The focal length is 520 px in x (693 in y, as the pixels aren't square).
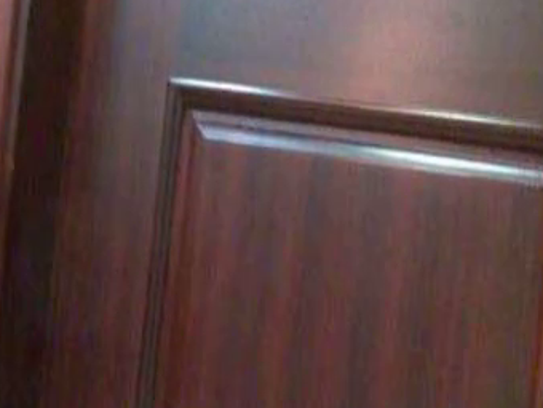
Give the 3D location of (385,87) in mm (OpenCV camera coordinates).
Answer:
(116, -89, 556)

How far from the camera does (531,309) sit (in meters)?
0.529

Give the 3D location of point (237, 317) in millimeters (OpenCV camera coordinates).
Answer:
(-37, 91, 545)

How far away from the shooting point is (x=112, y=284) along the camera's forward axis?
1.831 ft

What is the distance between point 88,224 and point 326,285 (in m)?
0.267

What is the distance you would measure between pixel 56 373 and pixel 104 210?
147mm

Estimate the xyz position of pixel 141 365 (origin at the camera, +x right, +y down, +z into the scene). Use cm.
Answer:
(-14.2, 13.1, 54.5)

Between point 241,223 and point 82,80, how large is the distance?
0.717 feet

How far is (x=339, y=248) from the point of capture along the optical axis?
546 millimetres

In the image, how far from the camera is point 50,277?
1.806 feet

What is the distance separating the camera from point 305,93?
1.848 ft

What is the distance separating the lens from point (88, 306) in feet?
1.831

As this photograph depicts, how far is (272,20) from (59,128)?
24.6cm

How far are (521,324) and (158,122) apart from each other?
16.08 inches

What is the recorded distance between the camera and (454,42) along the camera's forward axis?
0.555 meters

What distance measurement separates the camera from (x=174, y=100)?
574mm

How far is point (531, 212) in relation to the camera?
0.538m

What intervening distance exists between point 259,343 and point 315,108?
195 mm
